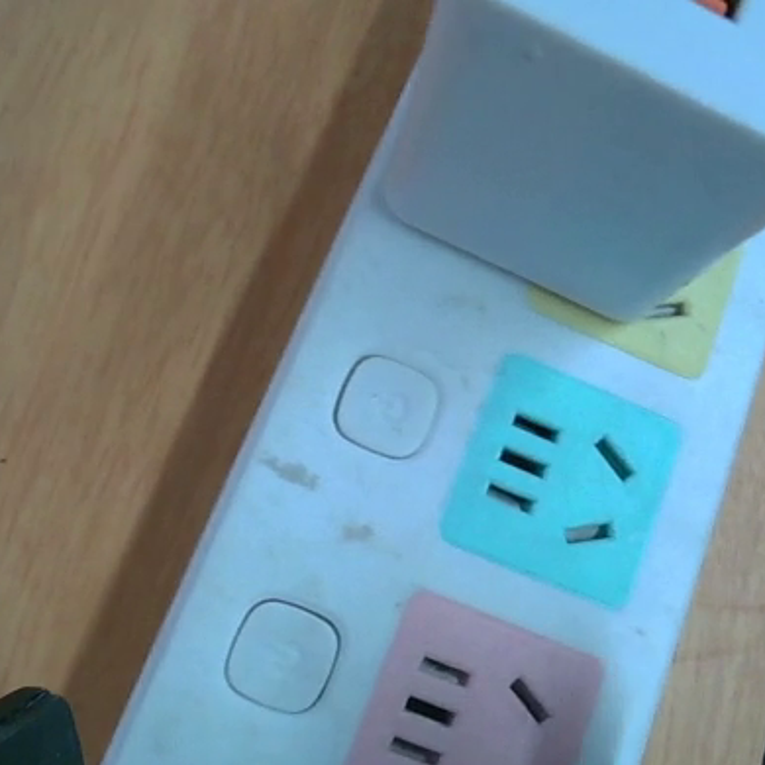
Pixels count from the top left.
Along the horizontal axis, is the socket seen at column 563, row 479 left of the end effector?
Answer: No
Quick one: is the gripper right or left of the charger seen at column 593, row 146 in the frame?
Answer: Left
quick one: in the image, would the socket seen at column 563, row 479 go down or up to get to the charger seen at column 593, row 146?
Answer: Up
